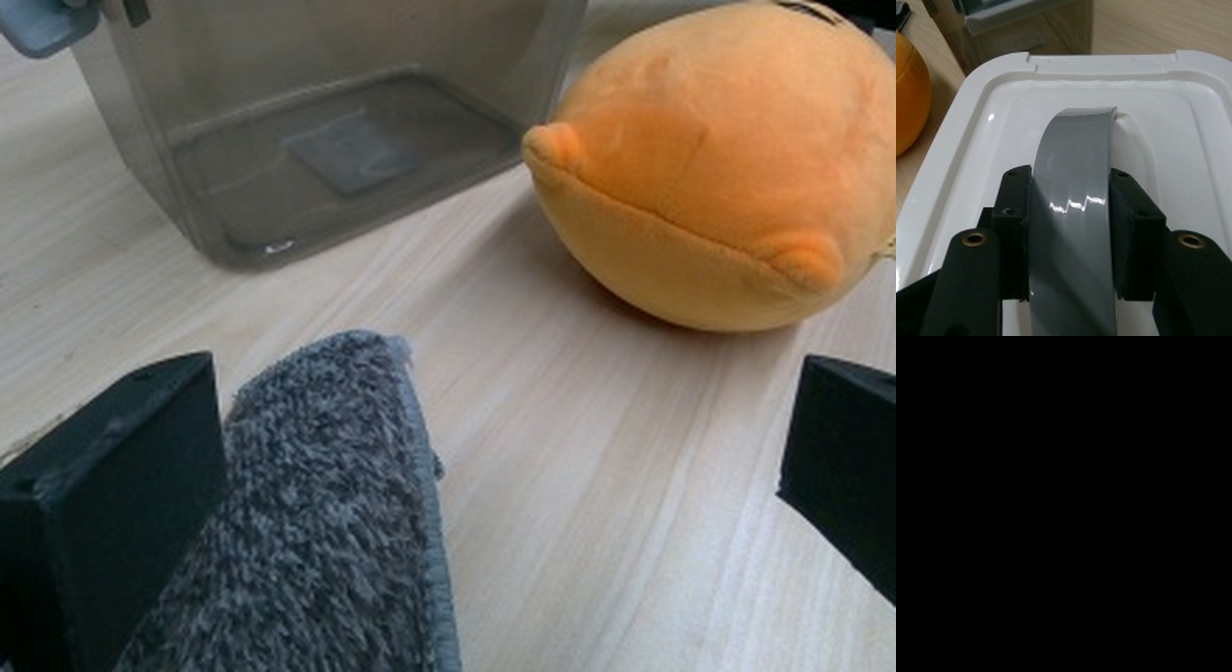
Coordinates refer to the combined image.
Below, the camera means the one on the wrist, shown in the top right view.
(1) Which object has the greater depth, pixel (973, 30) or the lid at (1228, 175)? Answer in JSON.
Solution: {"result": "pixel (973, 30)"}
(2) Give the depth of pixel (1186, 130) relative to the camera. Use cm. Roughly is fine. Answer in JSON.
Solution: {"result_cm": 16}
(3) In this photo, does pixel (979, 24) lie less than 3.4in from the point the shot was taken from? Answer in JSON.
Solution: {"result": false}
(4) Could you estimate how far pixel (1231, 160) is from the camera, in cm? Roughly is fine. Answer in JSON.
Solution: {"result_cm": 14}
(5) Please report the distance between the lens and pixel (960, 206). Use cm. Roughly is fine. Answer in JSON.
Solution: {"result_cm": 13}
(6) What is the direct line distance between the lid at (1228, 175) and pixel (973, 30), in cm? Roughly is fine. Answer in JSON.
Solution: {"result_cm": 17}
